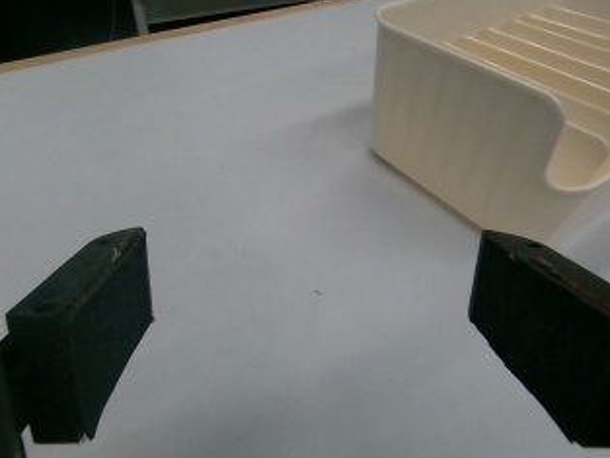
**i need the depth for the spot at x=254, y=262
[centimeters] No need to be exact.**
It's 23 centimeters away.

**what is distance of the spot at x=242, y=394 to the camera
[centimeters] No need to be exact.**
That's 18 centimeters.

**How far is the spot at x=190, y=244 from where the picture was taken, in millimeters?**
Estimated at 237 millimeters.

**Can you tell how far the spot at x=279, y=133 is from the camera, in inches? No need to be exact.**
13 inches from the camera.

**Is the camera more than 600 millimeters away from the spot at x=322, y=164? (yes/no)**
no

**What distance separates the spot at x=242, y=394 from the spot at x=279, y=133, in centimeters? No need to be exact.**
Approximately 20 centimeters.

